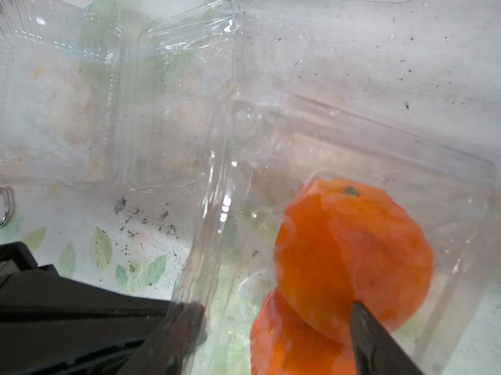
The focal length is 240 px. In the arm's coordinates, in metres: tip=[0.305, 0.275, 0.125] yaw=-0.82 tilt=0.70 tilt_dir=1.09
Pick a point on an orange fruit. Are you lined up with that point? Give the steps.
Orange fruit: at (293, 353)
Going straight down, the gripper lands at: (304, 265)
Gap right in the picture ≈ 0.007 m, after correcting for the viewing angle (in raw pixels, the point is left of the landing spot)
Gap up in the picture ≈ -0.020 m
Picture right, in the arm's axes = (cos(yaw), sin(yaw)) = (cos(-0.82), sin(-0.82)) = (0.682, -0.731)
Picture up, in the arm's axes = (-sin(yaw), cos(yaw)) = (0.731, 0.682)
Move = gap right × picture right + gap up × picture up = 0.007 × (0.682, -0.731) + (-0.020) × (0.731, 0.682) = (-0.010, -0.019) m
Goal = tip + move = (0.305, 0.275) + (-0.010, -0.019) = (0.295, 0.256) m
Distance to move = √((-0.010)² + (-0.019)²) = 0.021 m
Lined up (within 0.02 m)? 0.021 ≥ 0.02, so no
